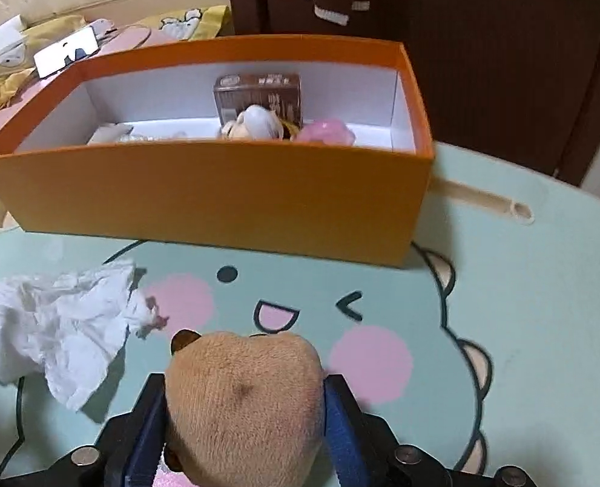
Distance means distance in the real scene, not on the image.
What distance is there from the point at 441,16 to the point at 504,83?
181mm

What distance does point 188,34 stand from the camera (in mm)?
610

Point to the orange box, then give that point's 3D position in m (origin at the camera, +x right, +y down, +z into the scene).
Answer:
(209, 199), at (-0.041, -0.021, 0.169)

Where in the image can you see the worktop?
(548, 308)

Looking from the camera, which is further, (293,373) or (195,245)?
(195,245)

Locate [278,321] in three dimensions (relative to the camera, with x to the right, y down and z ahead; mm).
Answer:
(-10, 35, 166)

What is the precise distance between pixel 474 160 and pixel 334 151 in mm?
155

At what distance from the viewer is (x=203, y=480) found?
90 mm

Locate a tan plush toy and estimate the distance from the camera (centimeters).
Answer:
(245, 411), 9.2 centimeters

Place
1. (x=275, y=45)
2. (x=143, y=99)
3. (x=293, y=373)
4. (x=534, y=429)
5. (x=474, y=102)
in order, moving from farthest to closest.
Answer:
(x=474, y=102) → (x=143, y=99) → (x=275, y=45) → (x=534, y=429) → (x=293, y=373)

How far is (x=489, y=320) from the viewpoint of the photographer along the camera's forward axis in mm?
164

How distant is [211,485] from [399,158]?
0.419ft

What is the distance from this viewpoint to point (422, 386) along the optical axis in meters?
0.144

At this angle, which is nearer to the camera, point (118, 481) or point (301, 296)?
point (118, 481)

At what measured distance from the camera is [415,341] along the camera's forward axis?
158 millimetres

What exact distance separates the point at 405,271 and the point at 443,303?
0.025 metres

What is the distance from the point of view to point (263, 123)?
0.222 meters

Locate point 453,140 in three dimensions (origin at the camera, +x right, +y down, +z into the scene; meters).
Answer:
(0.349, -0.237, 0.773)

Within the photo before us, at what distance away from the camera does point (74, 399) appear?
5.16 inches

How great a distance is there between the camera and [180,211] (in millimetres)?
179

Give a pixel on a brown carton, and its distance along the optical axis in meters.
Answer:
(260, 97), 0.238 meters
